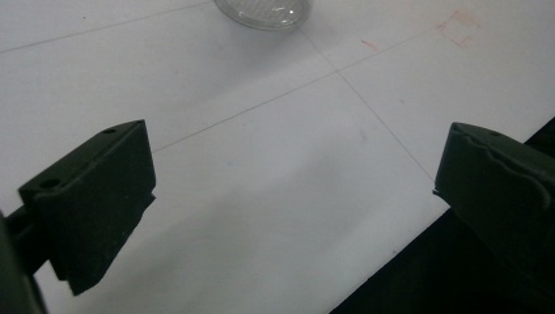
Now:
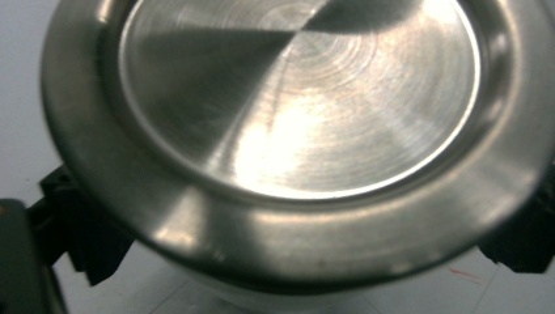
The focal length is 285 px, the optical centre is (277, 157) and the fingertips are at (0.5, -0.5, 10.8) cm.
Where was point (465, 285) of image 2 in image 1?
[366, 47]
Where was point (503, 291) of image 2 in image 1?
[390, 56]
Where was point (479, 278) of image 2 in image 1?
[376, 47]
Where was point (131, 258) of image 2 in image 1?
out of view
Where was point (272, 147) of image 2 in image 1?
out of view
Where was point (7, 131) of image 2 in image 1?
out of view
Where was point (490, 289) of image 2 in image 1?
[381, 53]
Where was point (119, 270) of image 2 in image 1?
out of view
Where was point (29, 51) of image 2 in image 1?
out of view
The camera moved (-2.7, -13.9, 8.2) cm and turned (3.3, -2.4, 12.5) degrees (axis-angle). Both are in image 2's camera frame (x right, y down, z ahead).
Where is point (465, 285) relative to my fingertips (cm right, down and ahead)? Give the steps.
Match in image 1: (366, 47)
Lens distortion: small
Without the rotation = (366, 47) rotated by (-3.3, 2.4, -12.5) degrees = (353, 47)
Shift in y = 47 - 285 = -238 px
Pixels from centre = 47 - 157 = -110 px
Depth = (focal length * move down - pixels from centre * move ahead) / shift = (285 * (-13.9) - (-110) * 8.2) / (-238) = (-3961.5 - (-902)) / (-238) = -3059.5 / (-238) = 12.9 cm
Right of the camera = (x - centre x) * depth / focal length = (465 - 277) * 12.9 / 285 = 8.5 cm
Down from the camera = (y - centre y) * depth / focal length = (285 - 157) * 12.9 / 285 = 5.8 cm
Offset = (right, down, depth) - fingertips = (8.5, 5.8, 12.9) - (0.5, -0.5, 10.8) = (8.0, 6.3, 2.1) cm
Would the fingertips close on that exact spot? no
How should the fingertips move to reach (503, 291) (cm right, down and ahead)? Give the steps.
Match in image 1: (390, 56)
Lens distortion: small
Without the rotation = (390, 56) rotated by (-3.3, 2.4, -12.5) degrees = (379, 50)
Shift in y = 50 - 291 = -241 px
Pixels from centre = 50 - 157 = -107 px
Depth = (focal length * move down - pixels from centre * move ahead) / shift = (285 * (-13.9) - (-107) * 8.2) / (-241) = (-3961.5 - (-877.4)) / (-241) = -3084.1 / (-241) = 12.8 cm
Right of the camera = (x - centre x) * depth / focal length = (503 - 277) * 12.8 / 285 = 10.2 cm
Down from the camera = (y - centre y) * depth / focal length = (291 - 157) * 12.8 / 285 = 6.0 cm
Offset = (right, down, depth) - fingertips = (10.2, 6.0, 12.8) - (0.5, -0.5, 10.8) = (9.7, 6.5, 2.0) cm
Would the fingertips close on that exact spot? no
